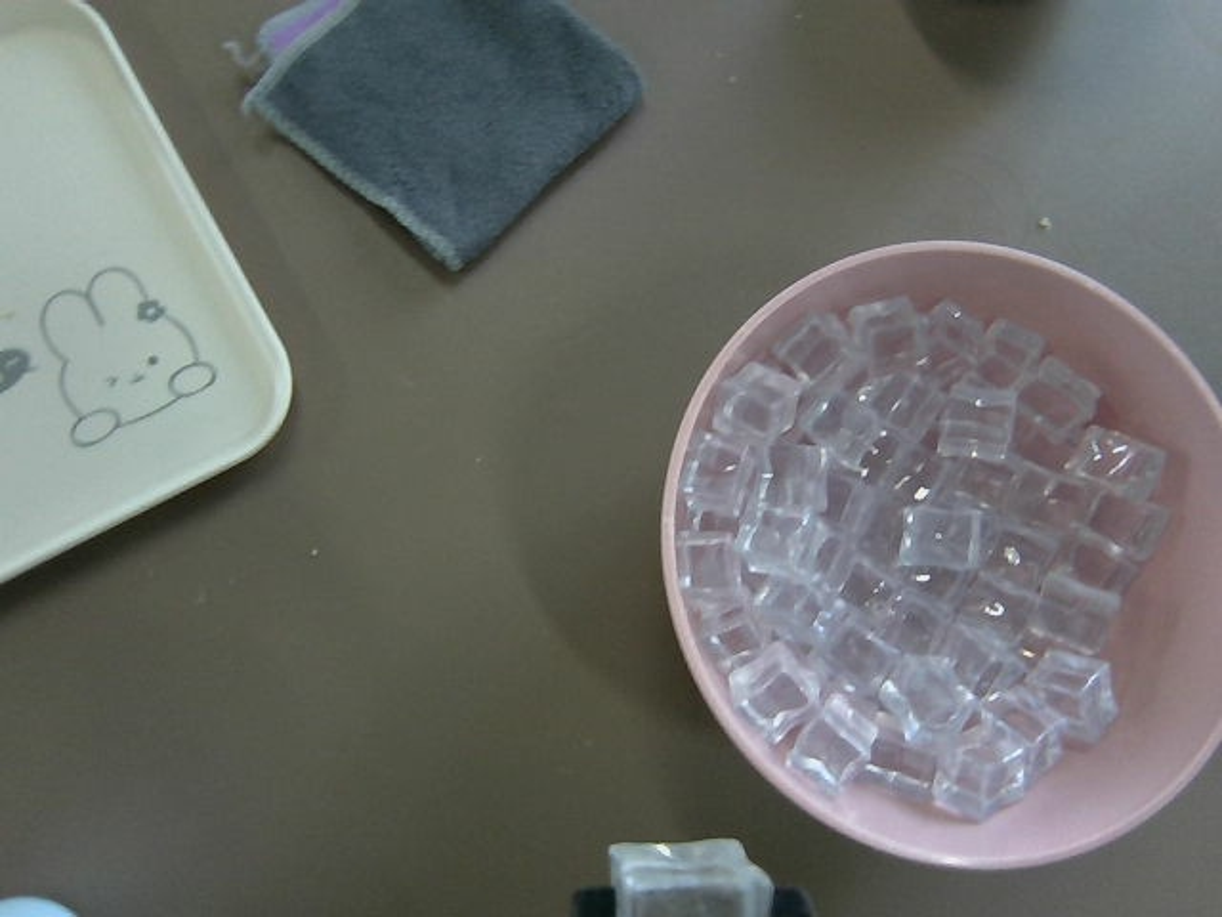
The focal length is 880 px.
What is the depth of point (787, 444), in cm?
31.8
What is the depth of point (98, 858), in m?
0.331
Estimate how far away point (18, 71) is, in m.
0.365
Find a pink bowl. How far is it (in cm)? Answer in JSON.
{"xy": [1110, 788], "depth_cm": 27.7}
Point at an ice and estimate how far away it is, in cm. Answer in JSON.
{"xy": [833, 744], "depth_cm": 29.4}
